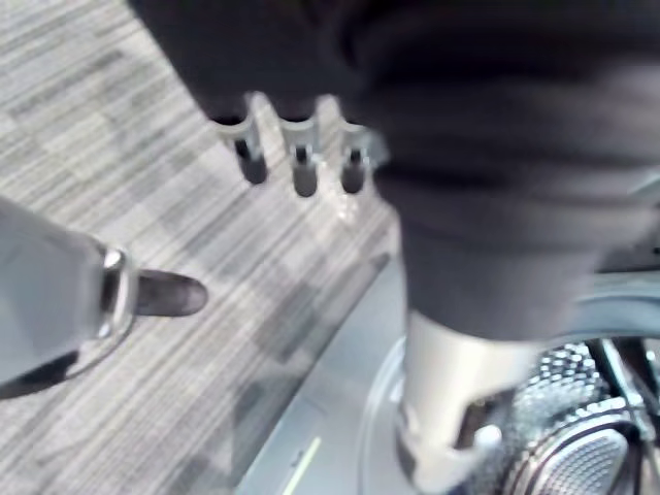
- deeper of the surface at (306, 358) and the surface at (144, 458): The surface at (306, 358)
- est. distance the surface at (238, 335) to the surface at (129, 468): 8.8in
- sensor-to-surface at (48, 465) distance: 15.4in
